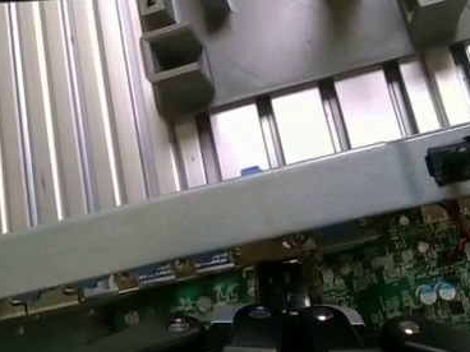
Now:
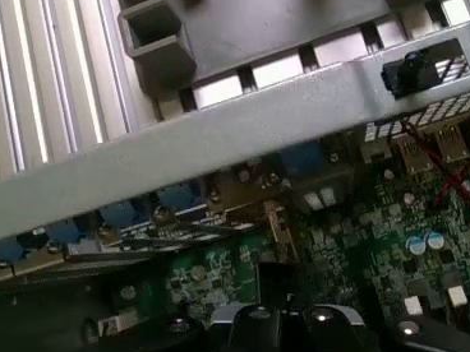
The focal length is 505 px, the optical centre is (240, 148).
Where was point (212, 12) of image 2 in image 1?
[234, 37]
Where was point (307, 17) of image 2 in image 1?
[329, 50]
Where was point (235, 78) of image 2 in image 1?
[253, 106]
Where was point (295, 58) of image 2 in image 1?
[315, 90]
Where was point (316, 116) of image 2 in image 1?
[355, 197]
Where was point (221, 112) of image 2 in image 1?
[257, 183]
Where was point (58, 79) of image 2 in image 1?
[73, 93]
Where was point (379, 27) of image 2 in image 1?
[402, 66]
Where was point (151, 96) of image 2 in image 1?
[166, 118]
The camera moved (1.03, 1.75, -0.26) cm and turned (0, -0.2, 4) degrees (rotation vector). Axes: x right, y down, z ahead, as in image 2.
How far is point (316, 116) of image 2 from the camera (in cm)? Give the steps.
Match in image 1: (355, 197)
Lens distortion: small
With the camera's turn undone = (355, 197) rotated by (0, 0.2, -4) degrees = (360, 189)
Parallax in y = 189 - 116 = 73 px
Pixels from centre = 189 - 148 = 41 px
Depth = (focal length * move down - pixels from centre * move ahead) / parallax = (505 * 1.75 - 41 * (-0.26)) / 73 = (883.75 - (-10.66)) / 73 = 894.41 / 73 = 12.3 cm
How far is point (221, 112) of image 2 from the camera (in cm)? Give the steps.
Match in image 1: (257, 183)
Lens distortion: small
With the camera's turn undone = (257, 183) rotated by (0, 0.2, -4) degrees = (261, 182)
Parallax in y = 182 - 112 = 70 px
Pixels from centre = 182 - 148 = 34 px
Depth = (focal length * move down - pixels from centre * move ahead) / parallax = (505 * 1.75 - 34 * (-0.26)) / 70 = (883.75 - (-8.84)) / 70 = 892.59 / 70 = 12.8 cm
